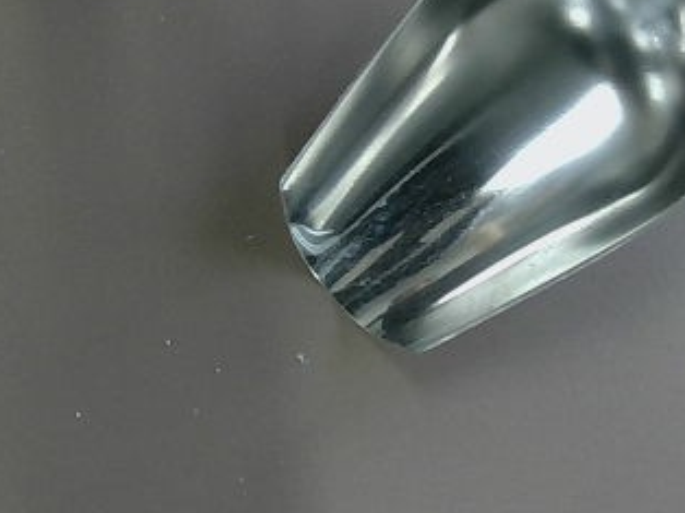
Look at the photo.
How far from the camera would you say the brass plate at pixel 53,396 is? I can't tell, because I don't see any brass plate.
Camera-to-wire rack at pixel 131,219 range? I don't see any wire rack in this image.
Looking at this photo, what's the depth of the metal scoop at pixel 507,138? 303 mm
